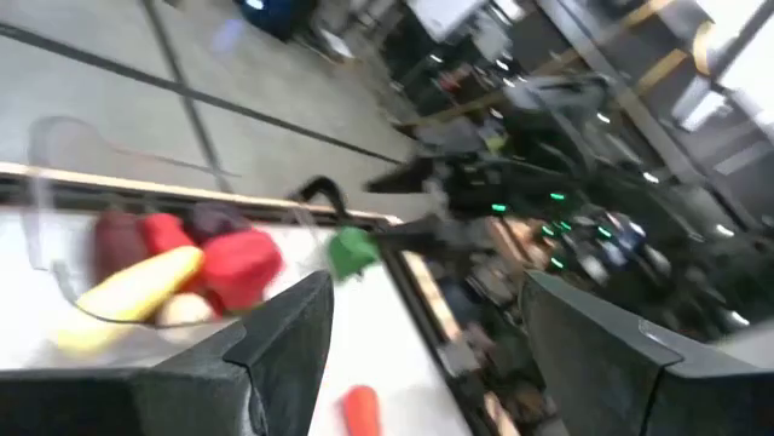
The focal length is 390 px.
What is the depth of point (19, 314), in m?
0.290
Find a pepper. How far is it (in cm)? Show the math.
Position in the image: (243, 258)
Opposite edges: (204, 279), (282, 261)
Apparent size = √((282 - 204)² + (279 - 261)²) = 80 px
Physical size ≈ 7.6 cm
Depth = focal length × physical size / apparent size = 390 × 7.6 / 80 = 37.0 cm
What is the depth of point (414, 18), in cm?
437.9
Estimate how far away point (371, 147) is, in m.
3.561
